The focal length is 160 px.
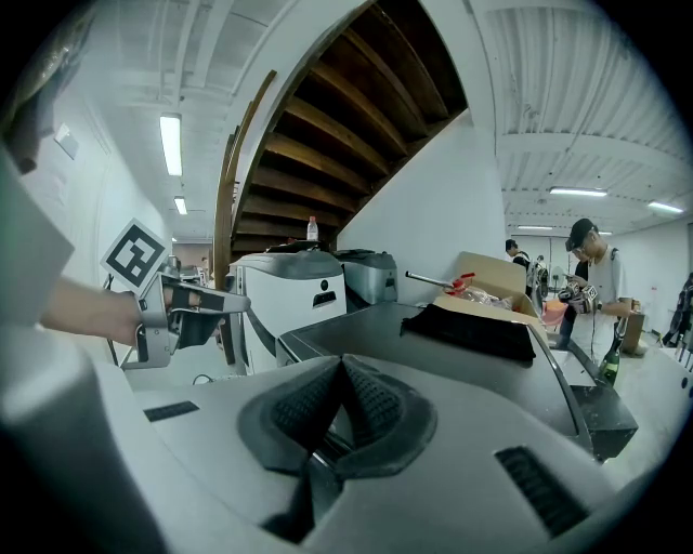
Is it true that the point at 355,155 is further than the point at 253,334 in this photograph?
Yes

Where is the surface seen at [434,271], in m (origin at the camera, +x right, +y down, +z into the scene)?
(0.814, -0.037, 1.393)

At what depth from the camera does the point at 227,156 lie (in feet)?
3.851

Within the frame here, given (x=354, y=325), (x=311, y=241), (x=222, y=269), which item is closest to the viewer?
(x=354, y=325)

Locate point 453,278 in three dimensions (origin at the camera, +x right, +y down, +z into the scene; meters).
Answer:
(0.947, 0.032, 1.297)

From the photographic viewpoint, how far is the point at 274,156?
3.070 ft

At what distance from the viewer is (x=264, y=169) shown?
104.4 cm

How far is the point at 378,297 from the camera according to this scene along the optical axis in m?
1.220

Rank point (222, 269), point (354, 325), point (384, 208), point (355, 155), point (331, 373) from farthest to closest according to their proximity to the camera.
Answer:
point (384, 208), point (222, 269), point (355, 155), point (354, 325), point (331, 373)

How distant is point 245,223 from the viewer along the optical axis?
1.387 metres

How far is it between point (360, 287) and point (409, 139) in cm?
149.4

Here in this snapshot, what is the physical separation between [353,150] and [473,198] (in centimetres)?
107.0

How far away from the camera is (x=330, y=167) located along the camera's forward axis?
4.014 ft

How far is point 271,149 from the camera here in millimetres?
857

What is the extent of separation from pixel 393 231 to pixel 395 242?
0.407 ft

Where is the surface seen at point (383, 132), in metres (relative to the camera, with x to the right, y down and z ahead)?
(0.302, -1.136, 1.043)

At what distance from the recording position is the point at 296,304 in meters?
0.666

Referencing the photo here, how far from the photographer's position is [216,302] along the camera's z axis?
17.3cm

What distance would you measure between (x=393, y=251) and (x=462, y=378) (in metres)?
1.501

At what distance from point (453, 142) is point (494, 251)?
1.047 meters

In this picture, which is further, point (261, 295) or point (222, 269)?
point (222, 269)

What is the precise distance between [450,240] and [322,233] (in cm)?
149.4

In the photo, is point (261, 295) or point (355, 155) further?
point (355, 155)
